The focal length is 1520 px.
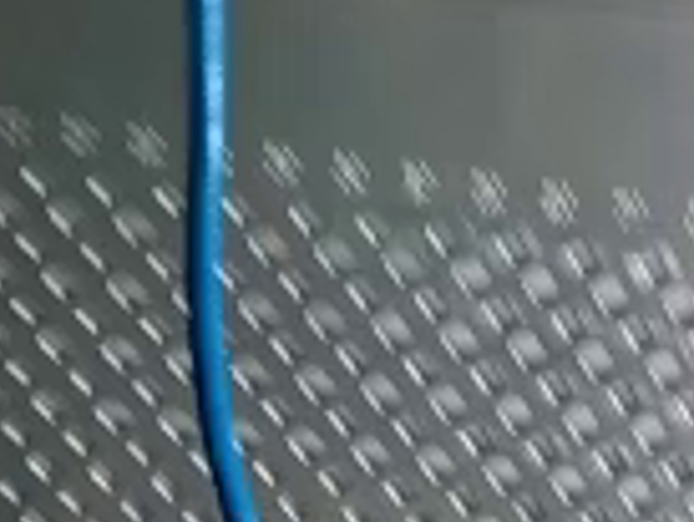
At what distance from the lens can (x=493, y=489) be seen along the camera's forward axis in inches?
18.00

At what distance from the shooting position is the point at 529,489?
45.6 centimetres

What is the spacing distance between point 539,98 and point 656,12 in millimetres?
38

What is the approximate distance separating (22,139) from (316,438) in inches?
4.88

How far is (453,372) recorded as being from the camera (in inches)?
17.77

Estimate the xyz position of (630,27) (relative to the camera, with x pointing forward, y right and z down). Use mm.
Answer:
(428, 77, -62)

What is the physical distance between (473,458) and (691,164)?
10.5 cm

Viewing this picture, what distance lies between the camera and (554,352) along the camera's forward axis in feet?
1.468

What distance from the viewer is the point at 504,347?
0.448 m

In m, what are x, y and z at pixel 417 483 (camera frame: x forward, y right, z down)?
(0.459, 0.022, 0.067)

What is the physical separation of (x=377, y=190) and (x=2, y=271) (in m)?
0.116

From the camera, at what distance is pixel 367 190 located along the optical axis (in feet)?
1.452

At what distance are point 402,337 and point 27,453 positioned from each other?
0.123m

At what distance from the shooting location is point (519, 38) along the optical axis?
431mm

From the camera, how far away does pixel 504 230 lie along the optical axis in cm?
44.2

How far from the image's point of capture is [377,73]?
43.6 centimetres

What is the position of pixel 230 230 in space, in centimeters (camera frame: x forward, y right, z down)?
(44.8, -3.4, -0.9)

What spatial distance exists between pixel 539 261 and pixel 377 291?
4.7cm
